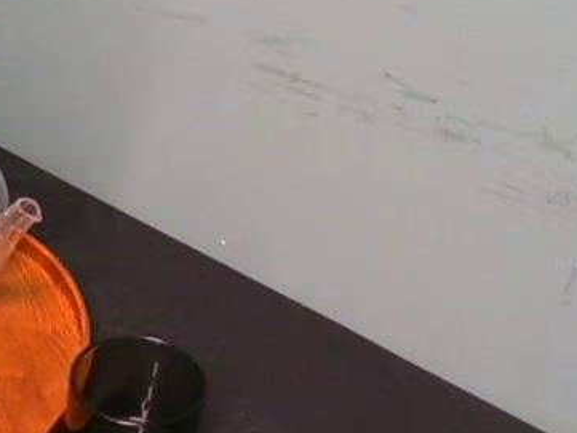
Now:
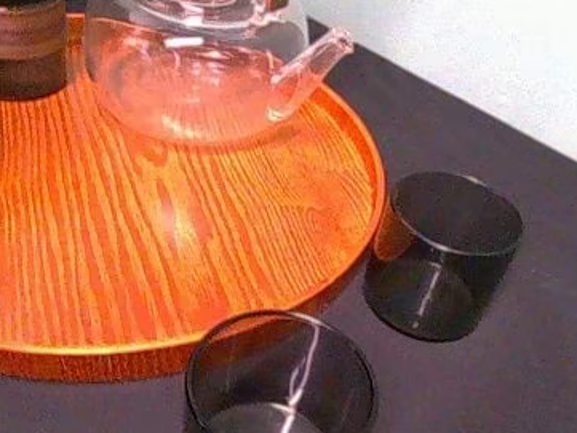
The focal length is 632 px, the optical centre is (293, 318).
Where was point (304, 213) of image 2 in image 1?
[3, 382]
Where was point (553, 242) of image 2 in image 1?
[266, 383]
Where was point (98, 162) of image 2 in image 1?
out of view
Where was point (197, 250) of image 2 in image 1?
out of view
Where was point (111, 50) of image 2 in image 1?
out of view
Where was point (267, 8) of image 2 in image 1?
out of view
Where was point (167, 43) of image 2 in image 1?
out of view
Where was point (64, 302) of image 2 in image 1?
out of view
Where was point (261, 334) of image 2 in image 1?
out of view
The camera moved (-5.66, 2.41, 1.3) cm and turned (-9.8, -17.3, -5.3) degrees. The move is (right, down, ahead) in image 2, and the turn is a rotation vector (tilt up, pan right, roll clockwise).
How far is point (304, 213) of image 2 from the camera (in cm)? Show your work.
In image 1: (3, 382)
Lens distortion: small
With the camera's turn undone = (3, 382) rotated by (9.8, 17.3, 5.3) degrees = (212, 256)
Parallax in x = 212 - 304 = -92 px
Pixels from centre = 212 - 293 = -81 px
Depth = (focal length * move right - pixels from centre * move ahead) / parallax = (632 * (-5.66) - (-81) * 1.3) / (-92) = (-3577.12 - (-105.3)) / (-92) = -3471.82 / (-92) = 37.7 cm
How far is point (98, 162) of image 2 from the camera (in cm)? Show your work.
In image 1: out of view, so can't triangulate
Depth ≈ 37.7 cm
